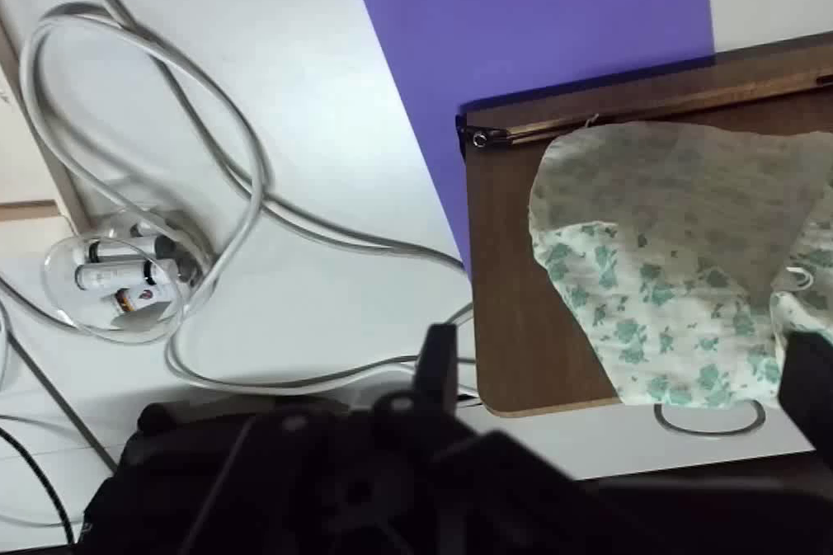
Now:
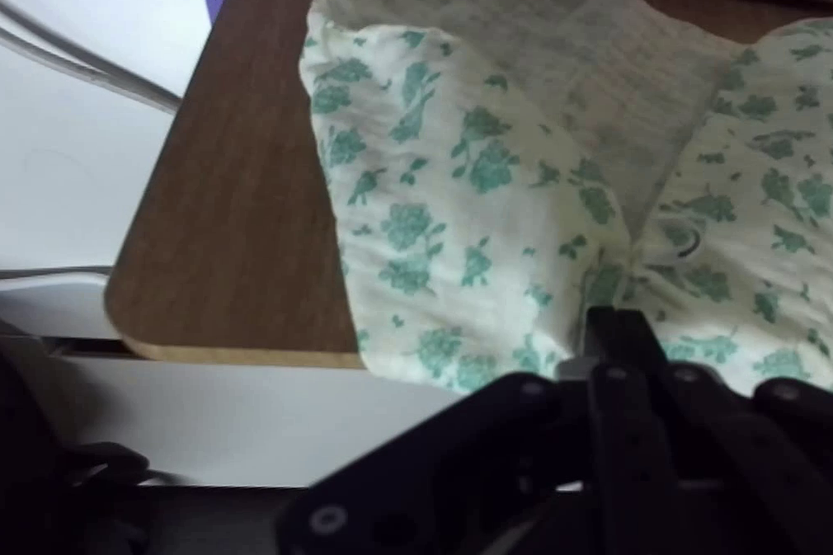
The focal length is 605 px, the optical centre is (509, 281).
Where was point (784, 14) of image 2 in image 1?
[818, 102]
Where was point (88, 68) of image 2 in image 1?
[379, 247]
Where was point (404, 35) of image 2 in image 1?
[582, 229]
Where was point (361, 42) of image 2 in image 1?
[559, 234]
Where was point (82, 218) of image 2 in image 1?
[382, 330]
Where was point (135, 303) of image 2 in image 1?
[492, 392]
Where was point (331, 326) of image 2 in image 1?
[581, 387]
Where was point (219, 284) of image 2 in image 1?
[524, 376]
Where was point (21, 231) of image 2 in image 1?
[350, 346]
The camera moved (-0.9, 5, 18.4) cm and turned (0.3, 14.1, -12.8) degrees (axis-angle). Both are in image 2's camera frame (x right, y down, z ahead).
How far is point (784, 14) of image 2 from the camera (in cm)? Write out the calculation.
Match in image 1: (818, 102)
Lens distortion: small
Corrected for the turn = (818, 102) rotated by (-0.3, -14.1, 12.8) degrees = (677, 172)
Disparity in y = 172 - 14 = 158 px
Pixels from centre = 172 - 281 = -109 px
Depth = (focal length * move down - pixels from centre * move ahead) / disparity = (605 * 5 - (-109) * 18.4) / 158 = (3025 - (-2005.6)) / 158 = 5030.6 / 158 = 31.8 cm
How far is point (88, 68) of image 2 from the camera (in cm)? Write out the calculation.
Match in image 1: (379, 247)
Lens distortion: small
Corrected for the turn = (379, 247) rotated by (-0.3, -14.1, 12.8) degrees = (224, 199)
Disparity in x = 224 - 88 = 136 px
Pixels from centre = 224 - 509 = -285 px
Depth = (focal length * move right - pixels from centre * move ahead) / disparity = (605 * (-0.9) - (-285) * 18.4) / 136 = (-544.5 - (-5244)) / 136 = 4699.5 / 136 = 34.6 cm
